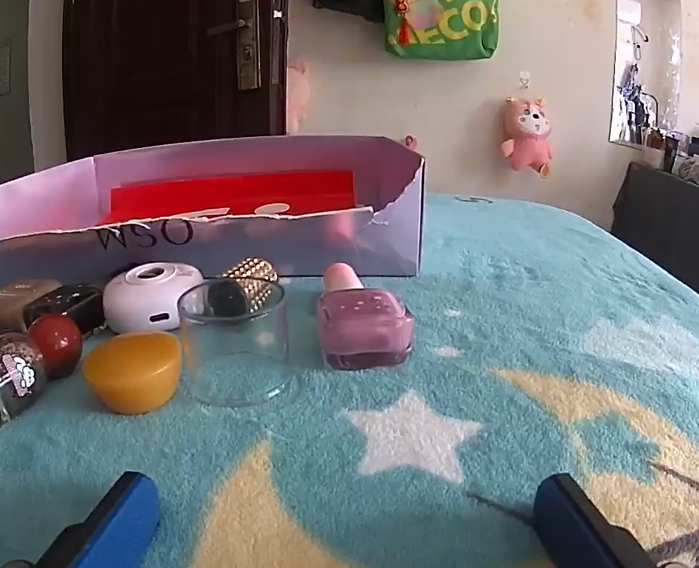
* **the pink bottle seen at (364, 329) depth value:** 6.5 inches
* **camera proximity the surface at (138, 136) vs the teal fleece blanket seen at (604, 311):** the teal fleece blanket seen at (604, 311)
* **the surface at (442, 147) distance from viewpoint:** 52.3 inches
